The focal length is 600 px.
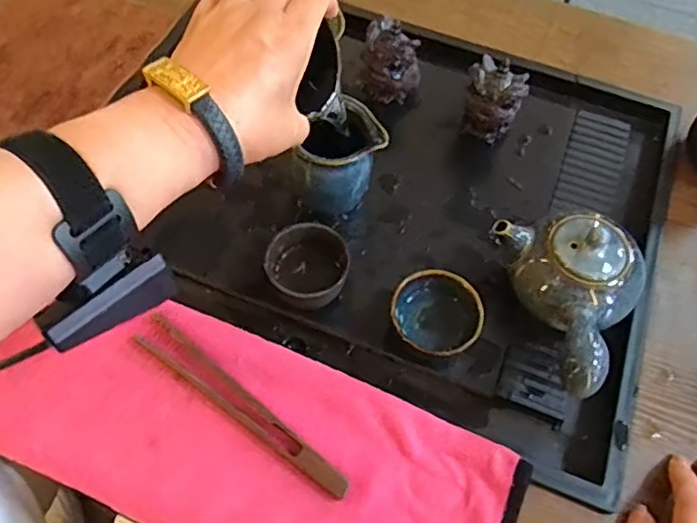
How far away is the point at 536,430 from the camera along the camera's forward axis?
0.434 m

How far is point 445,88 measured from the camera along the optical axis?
0.599 m

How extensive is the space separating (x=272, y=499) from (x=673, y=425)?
0.280m

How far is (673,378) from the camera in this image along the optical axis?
44.1 centimetres

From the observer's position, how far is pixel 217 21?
13.48 inches

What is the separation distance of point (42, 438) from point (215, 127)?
0.790 ft

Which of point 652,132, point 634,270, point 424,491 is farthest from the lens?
point 652,132

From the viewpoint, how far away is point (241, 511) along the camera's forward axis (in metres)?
0.374

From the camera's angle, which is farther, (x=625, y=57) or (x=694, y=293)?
(x=625, y=57)

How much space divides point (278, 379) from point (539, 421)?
19.2 cm

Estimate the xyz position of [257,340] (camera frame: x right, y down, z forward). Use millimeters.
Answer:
(-64, 55, 421)

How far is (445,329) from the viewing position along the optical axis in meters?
0.444

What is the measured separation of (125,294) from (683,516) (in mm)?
344

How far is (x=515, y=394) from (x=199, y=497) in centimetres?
22.5

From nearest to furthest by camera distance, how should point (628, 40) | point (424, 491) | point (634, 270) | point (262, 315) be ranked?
point (424, 491)
point (634, 270)
point (262, 315)
point (628, 40)

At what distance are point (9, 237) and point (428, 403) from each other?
12.25 inches

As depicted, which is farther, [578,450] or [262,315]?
[262,315]

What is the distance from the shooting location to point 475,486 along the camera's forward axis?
386mm

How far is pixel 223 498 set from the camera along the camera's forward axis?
37.7 cm

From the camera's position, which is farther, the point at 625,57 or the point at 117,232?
the point at 625,57

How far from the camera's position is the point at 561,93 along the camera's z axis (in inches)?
22.96

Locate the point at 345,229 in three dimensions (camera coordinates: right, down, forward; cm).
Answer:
(-0.3, -2.6, 49.2)

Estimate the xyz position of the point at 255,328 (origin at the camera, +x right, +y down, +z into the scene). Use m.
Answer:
(-0.072, 0.052, 0.468)
